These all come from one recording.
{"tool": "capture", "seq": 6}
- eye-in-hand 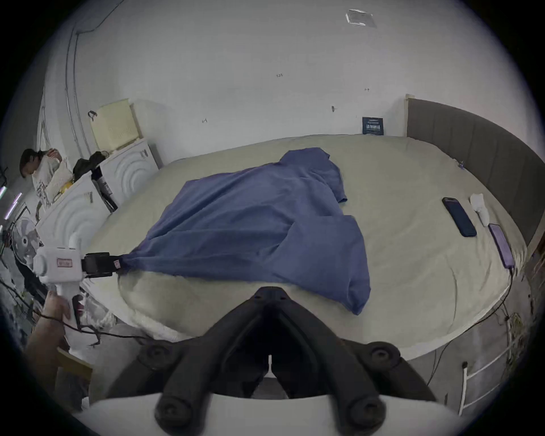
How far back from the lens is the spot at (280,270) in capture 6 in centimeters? Its depth is about 24.8 cm.
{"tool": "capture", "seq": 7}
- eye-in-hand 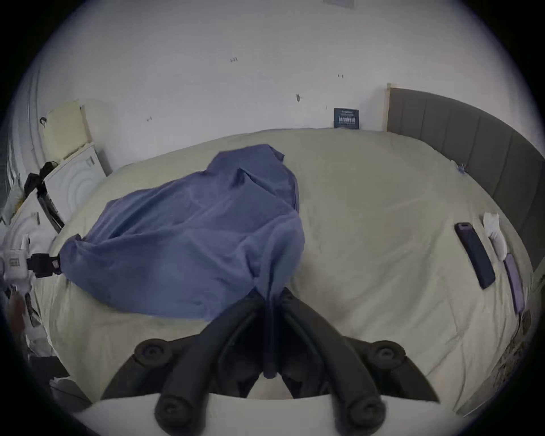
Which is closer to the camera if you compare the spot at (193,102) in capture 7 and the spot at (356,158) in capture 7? That's the spot at (356,158) in capture 7.
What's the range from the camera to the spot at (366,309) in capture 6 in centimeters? Roughly 18.3 cm.
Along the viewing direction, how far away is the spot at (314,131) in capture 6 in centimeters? Approximately 104.2 cm.
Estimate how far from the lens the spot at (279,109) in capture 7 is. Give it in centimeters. That's 80.3 cm.
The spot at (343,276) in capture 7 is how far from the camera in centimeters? I'd say 16.7 cm.
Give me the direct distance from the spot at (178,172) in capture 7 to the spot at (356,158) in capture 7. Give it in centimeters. Approximately 56.3 cm.
